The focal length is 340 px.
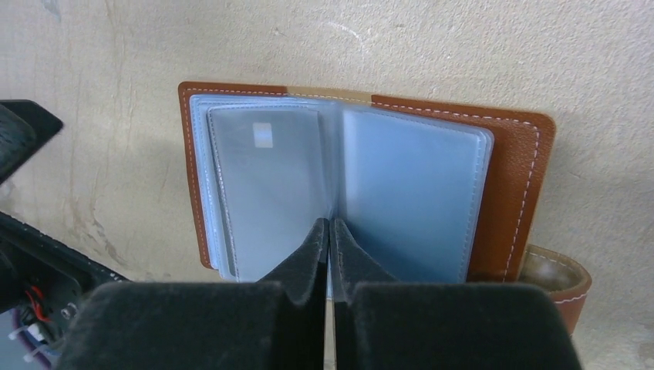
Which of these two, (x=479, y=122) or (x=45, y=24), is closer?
(x=479, y=122)

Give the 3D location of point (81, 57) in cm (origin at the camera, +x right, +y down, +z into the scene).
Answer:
(-14.5, -7.7, 19.0)

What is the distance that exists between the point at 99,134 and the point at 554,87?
238 mm

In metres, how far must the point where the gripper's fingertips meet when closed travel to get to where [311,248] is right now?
0.046

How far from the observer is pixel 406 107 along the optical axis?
12.2 centimetres

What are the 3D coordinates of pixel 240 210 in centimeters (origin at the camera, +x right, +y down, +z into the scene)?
(-4.4, 0.9, 15.7)

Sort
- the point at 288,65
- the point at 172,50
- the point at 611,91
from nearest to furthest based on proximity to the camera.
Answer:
the point at 611,91 < the point at 288,65 < the point at 172,50

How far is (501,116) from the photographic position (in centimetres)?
10.3

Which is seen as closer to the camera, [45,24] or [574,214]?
[574,214]

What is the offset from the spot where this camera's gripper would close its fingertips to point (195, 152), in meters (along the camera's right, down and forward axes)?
(-0.062, -0.033, 0.005)

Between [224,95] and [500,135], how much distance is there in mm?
111

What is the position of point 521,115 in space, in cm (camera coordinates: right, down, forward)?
(5.8, -2.3, 10.2)

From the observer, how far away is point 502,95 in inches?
4.42

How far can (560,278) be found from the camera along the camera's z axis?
113 mm

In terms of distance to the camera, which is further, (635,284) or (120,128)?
(120,128)

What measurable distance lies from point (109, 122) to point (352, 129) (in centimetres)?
16.2

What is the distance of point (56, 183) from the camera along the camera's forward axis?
0.806 feet

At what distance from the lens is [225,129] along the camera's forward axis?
0.144 m

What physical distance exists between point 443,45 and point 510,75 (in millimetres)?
25

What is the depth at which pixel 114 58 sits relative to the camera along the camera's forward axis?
180 mm

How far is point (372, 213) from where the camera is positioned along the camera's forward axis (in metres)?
0.127

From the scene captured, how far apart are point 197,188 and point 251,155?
0.130ft

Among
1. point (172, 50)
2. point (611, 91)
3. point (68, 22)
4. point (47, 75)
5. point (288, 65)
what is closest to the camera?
point (611, 91)

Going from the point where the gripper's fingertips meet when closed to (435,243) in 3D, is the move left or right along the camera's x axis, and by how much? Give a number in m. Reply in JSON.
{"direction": "right", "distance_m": 0.037}

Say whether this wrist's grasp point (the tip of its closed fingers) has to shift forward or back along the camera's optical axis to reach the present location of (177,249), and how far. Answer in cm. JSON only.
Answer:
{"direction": "forward", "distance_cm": 6.2}

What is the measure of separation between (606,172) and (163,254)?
0.235m

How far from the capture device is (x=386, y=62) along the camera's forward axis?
4.88 inches
